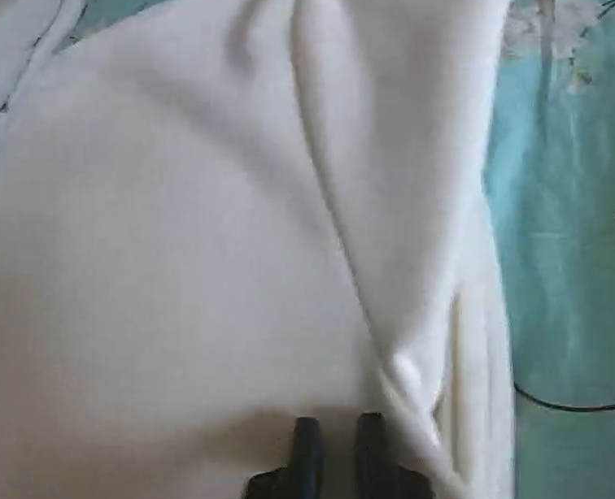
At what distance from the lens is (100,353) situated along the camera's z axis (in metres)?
0.145

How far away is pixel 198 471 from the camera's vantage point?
0.121 m

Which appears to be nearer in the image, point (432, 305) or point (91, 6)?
point (432, 305)

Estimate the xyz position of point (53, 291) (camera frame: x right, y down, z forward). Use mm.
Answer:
(-90, 13, 160)

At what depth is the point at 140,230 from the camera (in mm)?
163

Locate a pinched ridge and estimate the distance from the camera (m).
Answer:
(403, 376), 0.117 m

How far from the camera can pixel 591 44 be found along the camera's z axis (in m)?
0.193

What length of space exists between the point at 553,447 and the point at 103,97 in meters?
0.221

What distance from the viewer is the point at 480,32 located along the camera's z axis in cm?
14.3

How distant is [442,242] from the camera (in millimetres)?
126

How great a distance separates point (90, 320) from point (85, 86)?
0.129 meters

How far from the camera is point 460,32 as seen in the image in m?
0.145

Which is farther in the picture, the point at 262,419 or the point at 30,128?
the point at 30,128

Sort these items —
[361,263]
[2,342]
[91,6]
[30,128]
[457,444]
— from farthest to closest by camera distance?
[91,6]
[30,128]
[2,342]
[361,263]
[457,444]

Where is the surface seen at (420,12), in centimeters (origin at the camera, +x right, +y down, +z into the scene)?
(3.7, -8.2, 15.5)

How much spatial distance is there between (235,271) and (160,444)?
0.179 feet

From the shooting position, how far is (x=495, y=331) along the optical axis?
5.11 inches

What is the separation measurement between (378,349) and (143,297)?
75 mm
